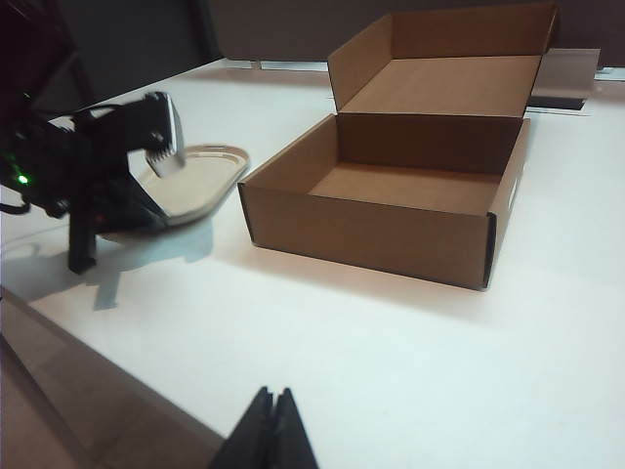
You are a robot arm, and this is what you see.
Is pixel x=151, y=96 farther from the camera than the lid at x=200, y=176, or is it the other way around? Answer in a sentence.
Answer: Looking at pixel x=151, y=96 and the lid at x=200, y=176, the one further back is the lid at x=200, y=176.
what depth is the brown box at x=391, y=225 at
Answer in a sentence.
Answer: The brown box at x=391, y=225 appears at a camera distance of 0.318 m.
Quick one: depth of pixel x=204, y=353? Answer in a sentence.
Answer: From where the picture was taken, pixel x=204, y=353 is about 0.304 m away.
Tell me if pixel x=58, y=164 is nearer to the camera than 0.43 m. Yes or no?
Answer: yes
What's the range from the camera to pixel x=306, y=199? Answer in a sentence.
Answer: Pixel x=306, y=199 sits 0.339 m from the camera.
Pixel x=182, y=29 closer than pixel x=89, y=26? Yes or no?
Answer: no
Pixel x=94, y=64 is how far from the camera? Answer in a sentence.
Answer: The z-distance from the camera to pixel x=94, y=64 is 2.428 m.
